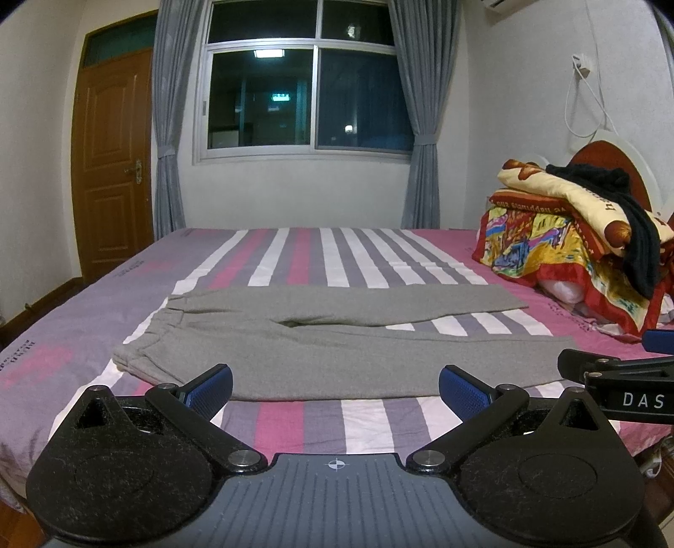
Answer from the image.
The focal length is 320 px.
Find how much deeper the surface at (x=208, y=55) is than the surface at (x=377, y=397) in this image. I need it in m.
approximately 1.31 meters

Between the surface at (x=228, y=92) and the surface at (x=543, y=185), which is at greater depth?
the surface at (x=228, y=92)

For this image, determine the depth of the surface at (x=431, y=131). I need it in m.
approximately 2.06 meters

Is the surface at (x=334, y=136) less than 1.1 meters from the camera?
nope

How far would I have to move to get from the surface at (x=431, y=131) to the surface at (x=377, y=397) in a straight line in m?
approximately 2.21 meters

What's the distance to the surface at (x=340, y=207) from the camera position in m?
approximately 2.25 meters

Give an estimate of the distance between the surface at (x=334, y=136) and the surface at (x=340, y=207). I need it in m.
approximately 0.55 meters

